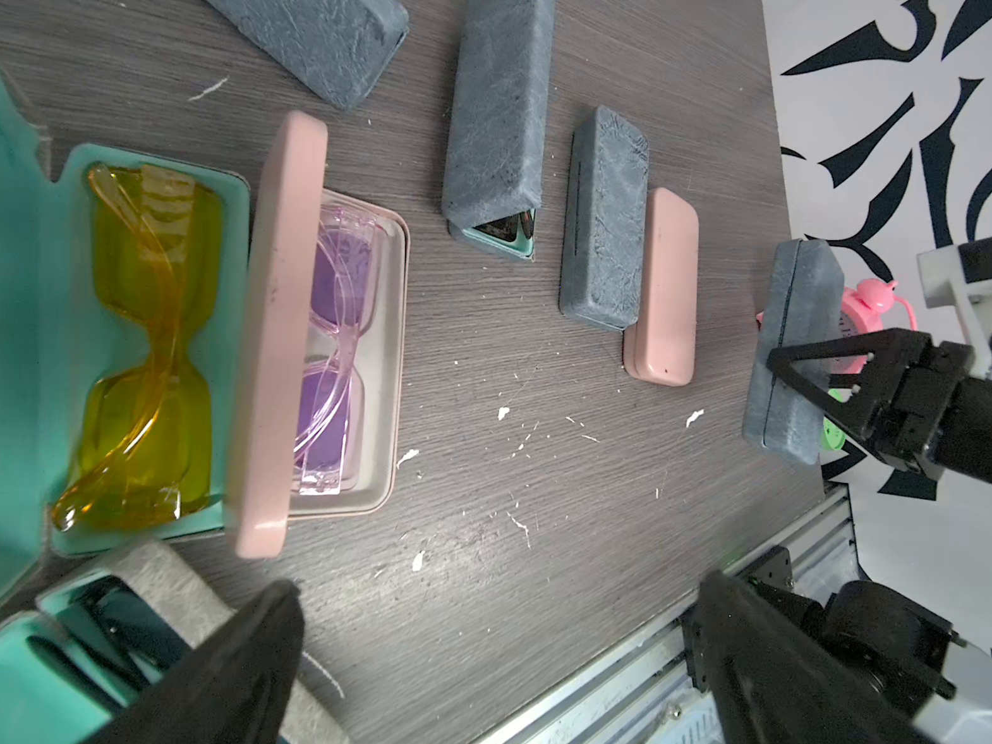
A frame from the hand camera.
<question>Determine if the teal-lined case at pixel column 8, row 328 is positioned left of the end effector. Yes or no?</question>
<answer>yes</answer>
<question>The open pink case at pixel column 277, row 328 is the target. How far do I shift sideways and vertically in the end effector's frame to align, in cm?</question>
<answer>left 7.9, up 2.9</answer>
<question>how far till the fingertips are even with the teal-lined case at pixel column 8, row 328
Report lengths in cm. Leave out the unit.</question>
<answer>8.6</answer>
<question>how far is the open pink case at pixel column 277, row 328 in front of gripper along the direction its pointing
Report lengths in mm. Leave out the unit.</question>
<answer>82</answer>
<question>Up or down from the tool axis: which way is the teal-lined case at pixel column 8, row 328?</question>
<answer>up</answer>
